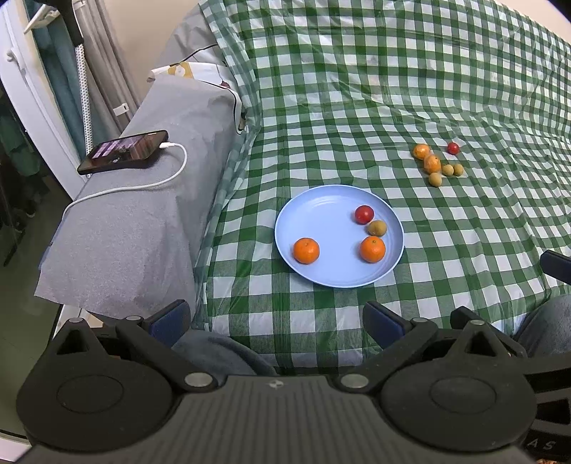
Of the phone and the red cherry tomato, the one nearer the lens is the phone.
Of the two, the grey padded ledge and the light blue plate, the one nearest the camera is the grey padded ledge.
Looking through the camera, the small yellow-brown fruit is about 386 mm away.
